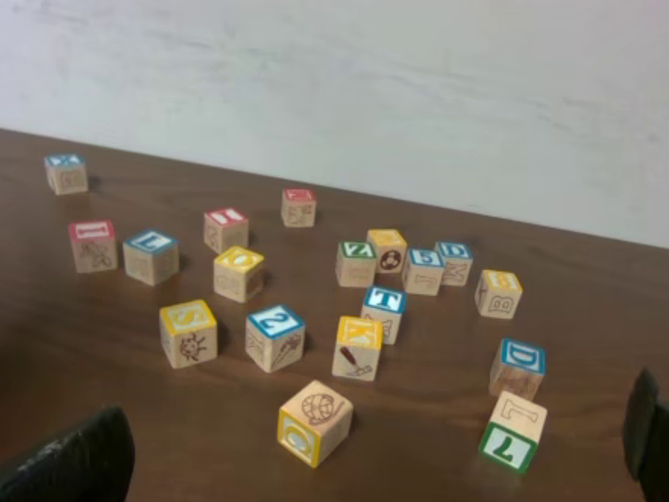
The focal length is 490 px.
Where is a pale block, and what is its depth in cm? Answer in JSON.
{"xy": [275, 325], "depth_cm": 32.9}
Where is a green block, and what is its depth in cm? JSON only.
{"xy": [507, 446], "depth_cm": 29.3}
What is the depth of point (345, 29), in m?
0.53
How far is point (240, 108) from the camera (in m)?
0.58
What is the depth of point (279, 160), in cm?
60.7
